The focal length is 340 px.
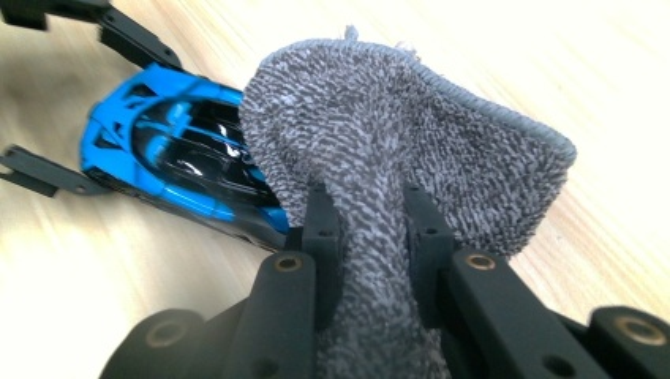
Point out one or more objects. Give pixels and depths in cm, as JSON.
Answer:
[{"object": "grey cloth", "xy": [395, 135], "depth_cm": 9.5}]

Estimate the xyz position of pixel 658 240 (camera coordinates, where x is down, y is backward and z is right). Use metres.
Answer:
(0.024, -0.159, 0.151)

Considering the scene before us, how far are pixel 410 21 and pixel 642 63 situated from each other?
0.132 metres

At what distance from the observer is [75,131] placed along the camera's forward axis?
189 millimetres

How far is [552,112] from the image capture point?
183 mm

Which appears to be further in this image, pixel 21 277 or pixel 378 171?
pixel 21 277

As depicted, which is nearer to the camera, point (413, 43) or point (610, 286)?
point (610, 286)

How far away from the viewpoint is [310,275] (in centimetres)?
6.5

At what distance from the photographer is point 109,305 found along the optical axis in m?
0.157

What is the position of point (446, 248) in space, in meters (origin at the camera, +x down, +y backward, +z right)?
(0.013, -0.073, 0.024)

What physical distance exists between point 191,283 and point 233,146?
0.219ft

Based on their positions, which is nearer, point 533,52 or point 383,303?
point 383,303

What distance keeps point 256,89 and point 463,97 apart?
0.194 ft

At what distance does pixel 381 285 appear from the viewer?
2.96 inches

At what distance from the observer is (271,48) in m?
0.204

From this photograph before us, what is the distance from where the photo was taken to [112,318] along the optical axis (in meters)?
0.155

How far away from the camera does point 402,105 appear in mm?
97

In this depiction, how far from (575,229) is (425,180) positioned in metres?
0.110
